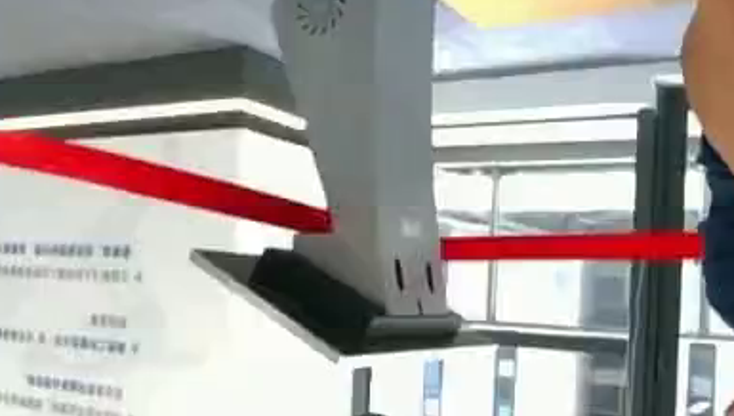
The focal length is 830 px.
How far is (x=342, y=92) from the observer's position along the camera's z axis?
126.5 cm

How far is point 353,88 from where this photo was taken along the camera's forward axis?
49.38 inches

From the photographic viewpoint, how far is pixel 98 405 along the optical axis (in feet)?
10.334

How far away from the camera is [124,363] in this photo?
3119 millimetres

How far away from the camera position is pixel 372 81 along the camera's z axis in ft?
4.069

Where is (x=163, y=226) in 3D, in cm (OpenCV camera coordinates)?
(-76.9, 7.2, 310.6)

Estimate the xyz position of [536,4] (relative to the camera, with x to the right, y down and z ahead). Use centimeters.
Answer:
(12.0, -14.3, 60.1)

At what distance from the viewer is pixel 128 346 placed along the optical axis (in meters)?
3.117

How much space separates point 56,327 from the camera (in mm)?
3280

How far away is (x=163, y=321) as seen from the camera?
10.080 feet

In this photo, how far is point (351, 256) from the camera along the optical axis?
4.064 feet
